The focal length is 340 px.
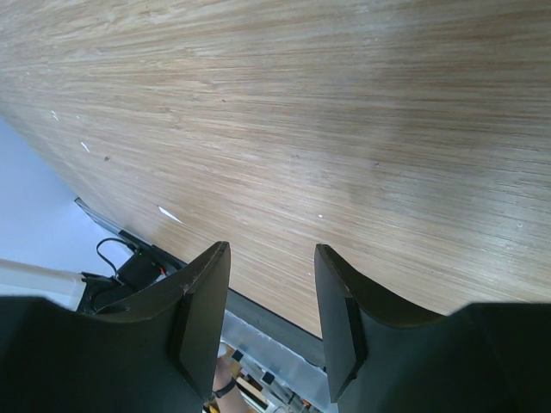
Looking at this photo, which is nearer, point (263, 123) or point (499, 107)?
point (499, 107)

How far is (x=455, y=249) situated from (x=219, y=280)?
3.86 inches

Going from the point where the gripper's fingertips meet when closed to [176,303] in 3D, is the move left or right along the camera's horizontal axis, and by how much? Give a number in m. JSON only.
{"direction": "left", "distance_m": 0.020}

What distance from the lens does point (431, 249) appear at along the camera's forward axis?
5.94 inches

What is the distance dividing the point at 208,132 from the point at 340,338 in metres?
0.143

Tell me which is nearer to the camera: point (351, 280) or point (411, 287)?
point (351, 280)

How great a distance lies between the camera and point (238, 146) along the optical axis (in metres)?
0.185

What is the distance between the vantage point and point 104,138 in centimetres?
32.0

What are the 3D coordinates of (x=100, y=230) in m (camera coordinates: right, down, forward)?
(-0.451, 0.061, 0.857)

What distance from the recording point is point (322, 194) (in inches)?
6.74

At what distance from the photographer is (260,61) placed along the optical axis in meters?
0.131

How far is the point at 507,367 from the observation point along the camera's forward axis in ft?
0.101

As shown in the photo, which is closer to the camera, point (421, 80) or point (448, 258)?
point (421, 80)

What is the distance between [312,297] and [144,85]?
0.678ft

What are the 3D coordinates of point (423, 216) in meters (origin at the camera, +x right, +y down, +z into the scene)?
(0.060, 0.004, 0.139)

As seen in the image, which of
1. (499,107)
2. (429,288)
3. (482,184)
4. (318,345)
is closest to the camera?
(499,107)

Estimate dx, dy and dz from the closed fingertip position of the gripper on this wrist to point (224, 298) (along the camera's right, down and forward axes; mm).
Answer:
(-18, 19, -16)

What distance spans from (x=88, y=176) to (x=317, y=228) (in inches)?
17.05

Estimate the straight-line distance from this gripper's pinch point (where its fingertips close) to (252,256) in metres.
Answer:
0.162

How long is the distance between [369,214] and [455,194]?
0.146 ft

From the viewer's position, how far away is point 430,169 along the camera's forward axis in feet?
0.391

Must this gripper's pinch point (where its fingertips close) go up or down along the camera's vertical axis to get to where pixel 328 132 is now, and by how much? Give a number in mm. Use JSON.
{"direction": "up", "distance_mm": 48}

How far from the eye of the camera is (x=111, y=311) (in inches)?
2.55

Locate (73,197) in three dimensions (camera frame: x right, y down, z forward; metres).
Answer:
(-0.476, -0.020, 0.783)

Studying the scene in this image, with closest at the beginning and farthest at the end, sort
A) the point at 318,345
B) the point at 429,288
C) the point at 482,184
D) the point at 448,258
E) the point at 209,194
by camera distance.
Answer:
the point at 482,184 → the point at 448,258 → the point at 429,288 → the point at 209,194 → the point at 318,345

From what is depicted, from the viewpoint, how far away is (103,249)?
0.868 metres

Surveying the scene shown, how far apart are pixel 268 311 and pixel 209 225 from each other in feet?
0.534
